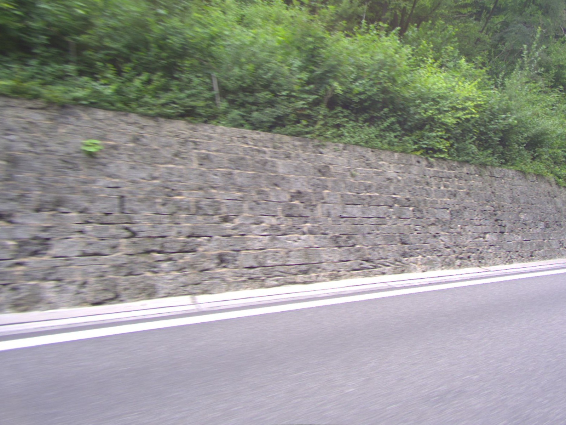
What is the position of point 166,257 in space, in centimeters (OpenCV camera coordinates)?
(-195, 73, 601)

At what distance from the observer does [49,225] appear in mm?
5434

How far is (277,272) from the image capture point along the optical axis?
6.84 m

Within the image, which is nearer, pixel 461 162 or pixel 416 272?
pixel 416 272

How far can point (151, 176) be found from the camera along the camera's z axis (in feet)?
20.5

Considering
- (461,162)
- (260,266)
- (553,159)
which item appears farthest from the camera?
(553,159)

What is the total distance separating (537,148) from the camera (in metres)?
12.5

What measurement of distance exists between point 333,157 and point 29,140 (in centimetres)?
561

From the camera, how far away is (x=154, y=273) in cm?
583

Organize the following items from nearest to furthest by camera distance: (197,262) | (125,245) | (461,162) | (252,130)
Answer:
(125,245), (197,262), (252,130), (461,162)

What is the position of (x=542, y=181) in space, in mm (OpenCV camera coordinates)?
(9847, -1143, 12543)

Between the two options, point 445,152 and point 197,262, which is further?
point 445,152

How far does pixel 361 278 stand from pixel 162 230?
4180 mm

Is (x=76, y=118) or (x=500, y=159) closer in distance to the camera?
(x=76, y=118)

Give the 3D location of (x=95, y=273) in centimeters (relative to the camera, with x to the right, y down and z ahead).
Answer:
(-283, 89, 549)

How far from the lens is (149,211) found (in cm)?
606

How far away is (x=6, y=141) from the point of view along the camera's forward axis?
214 inches

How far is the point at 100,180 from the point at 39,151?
0.91 m

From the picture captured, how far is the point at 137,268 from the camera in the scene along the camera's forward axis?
5.76 meters

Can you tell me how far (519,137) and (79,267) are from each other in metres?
14.0

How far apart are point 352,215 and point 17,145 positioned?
241 inches

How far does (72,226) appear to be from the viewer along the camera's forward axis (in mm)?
5528

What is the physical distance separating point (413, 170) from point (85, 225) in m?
7.65
